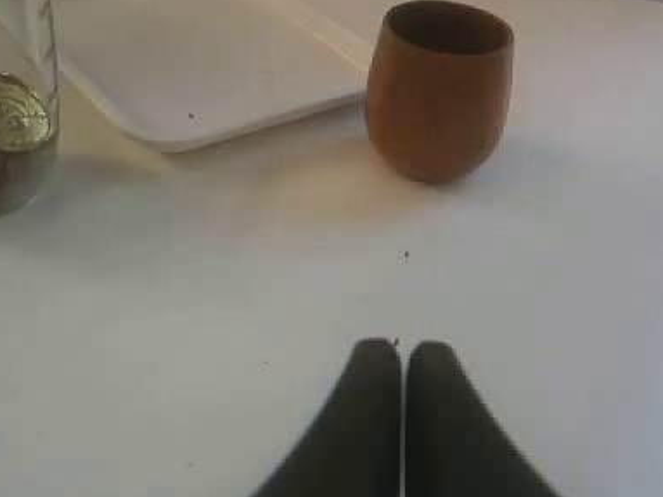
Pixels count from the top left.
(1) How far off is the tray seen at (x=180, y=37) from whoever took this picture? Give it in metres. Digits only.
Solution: 0.550
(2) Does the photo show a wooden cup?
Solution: Yes
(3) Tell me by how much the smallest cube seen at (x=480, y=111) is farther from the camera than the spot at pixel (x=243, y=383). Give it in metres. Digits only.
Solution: Smallest cube not found
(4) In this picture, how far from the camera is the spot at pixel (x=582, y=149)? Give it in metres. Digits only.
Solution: 0.481
